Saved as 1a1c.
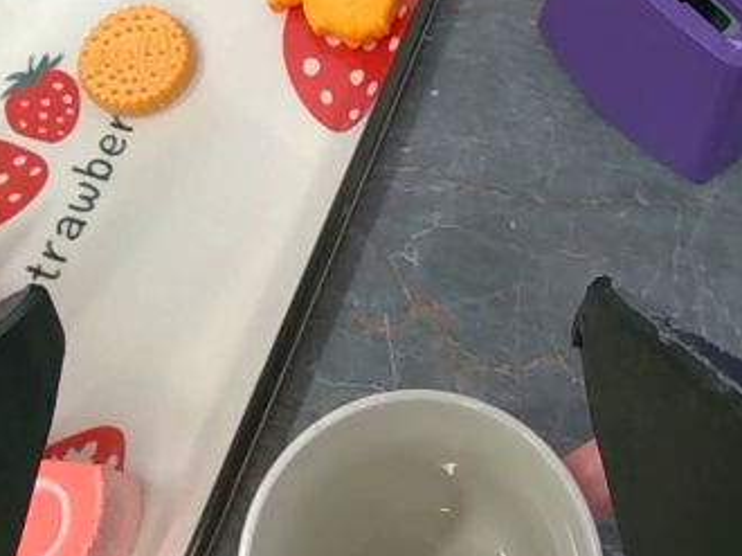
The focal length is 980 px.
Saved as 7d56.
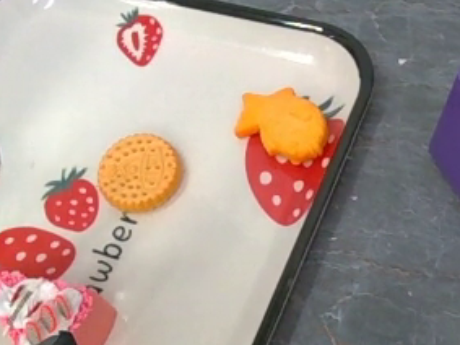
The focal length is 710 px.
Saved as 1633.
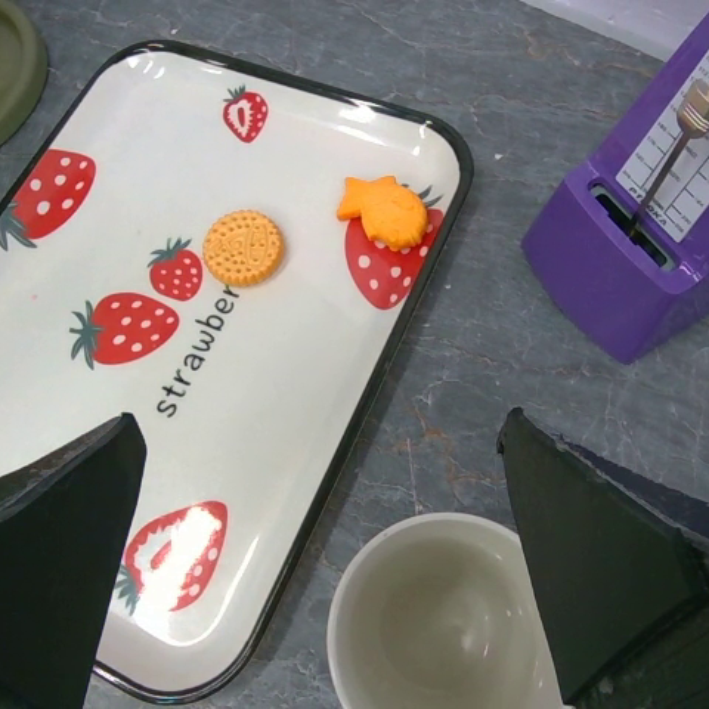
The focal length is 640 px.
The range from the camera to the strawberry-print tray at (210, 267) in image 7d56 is 37.3 centimetres.
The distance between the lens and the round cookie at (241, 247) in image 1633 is 37.4 centimetres.
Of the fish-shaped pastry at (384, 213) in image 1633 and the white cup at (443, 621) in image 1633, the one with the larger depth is the fish-shaped pastry.
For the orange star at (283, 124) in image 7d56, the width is 3.6 centimetres.
